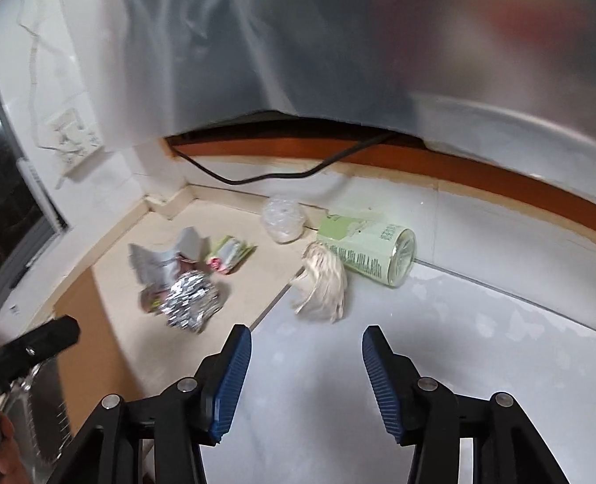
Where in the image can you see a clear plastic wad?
[283,220]

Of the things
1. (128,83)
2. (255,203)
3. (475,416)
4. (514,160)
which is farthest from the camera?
(255,203)

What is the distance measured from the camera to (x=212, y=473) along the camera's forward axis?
0.193 meters

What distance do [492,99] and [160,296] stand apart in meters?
0.476

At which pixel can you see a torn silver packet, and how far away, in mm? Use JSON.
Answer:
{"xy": [158, 268], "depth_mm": 425}

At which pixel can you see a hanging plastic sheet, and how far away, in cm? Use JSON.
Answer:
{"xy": [383, 52], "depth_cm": 16.6}

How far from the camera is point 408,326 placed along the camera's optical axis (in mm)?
267

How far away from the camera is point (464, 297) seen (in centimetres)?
26.8

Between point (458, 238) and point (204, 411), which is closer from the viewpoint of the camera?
point (204, 411)

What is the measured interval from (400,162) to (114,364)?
472mm

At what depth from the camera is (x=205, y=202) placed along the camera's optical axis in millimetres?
622

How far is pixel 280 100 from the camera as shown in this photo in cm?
25.8

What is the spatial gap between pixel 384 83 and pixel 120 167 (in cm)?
72.3

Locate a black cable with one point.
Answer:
[290,175]

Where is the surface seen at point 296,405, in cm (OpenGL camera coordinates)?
(-0.2, -16.1, -23.6)

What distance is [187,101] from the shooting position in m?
0.288

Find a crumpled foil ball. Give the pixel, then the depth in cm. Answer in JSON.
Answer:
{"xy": [191, 301], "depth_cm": 31.7}

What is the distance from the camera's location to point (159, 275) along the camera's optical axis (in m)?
0.414

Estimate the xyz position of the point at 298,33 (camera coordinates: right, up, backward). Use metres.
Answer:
(-0.002, 0.187, -0.191)

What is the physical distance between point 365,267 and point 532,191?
19.7 centimetres

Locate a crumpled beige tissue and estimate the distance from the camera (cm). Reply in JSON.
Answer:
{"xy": [323, 290], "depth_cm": 26.2}

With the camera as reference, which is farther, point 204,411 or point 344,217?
point 344,217

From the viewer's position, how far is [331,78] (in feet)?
0.682
